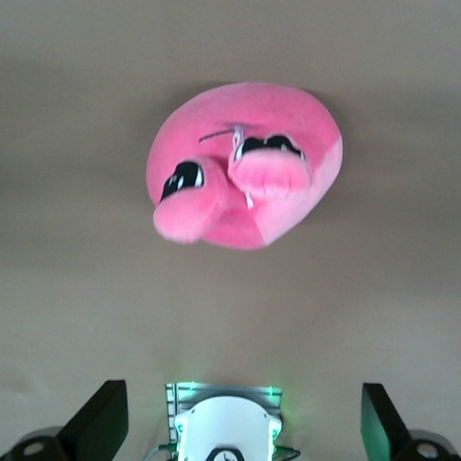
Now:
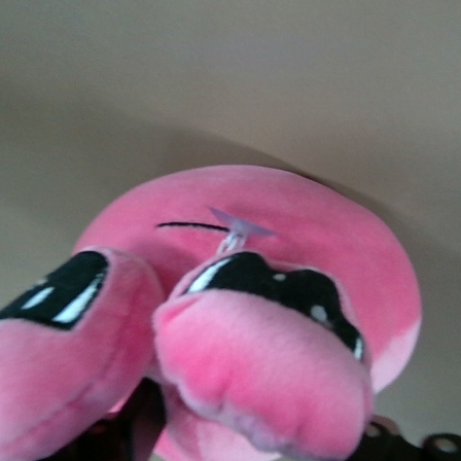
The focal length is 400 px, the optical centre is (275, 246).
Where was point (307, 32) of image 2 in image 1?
out of view
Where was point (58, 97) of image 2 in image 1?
[92, 69]
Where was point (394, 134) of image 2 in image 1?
[292, 26]
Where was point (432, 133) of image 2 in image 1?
[313, 18]
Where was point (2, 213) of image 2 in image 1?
[74, 161]
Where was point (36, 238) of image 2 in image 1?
[99, 171]
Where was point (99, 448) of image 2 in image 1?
on the gripper
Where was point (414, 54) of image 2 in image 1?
out of view
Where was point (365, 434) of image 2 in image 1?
on the gripper
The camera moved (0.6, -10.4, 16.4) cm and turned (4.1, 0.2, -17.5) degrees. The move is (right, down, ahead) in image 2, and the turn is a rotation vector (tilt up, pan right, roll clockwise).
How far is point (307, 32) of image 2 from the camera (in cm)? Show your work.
Same point in image 1: out of view, so can't triangulate
Estimated depth ≈ 20.4 cm
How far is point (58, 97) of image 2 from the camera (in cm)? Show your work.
Same point in image 1: (92, 69)
Lens distortion: small
Without the rotation = (92, 69) rotated by (-4.1, -0.2, 17.5) degrees = (152, 57)
Parallax in x = 152 - 58 = 94 px
Pixels from centre = 152 - 275 = -123 px
Depth = (focal length × move right - pixels from centre × move ahead) / parallax = (400 × 0.6 - (-123) × 16.4) / 94 = (240 - (-2017.2)) / 94 = 2257.2 / 94 = 24.0 cm
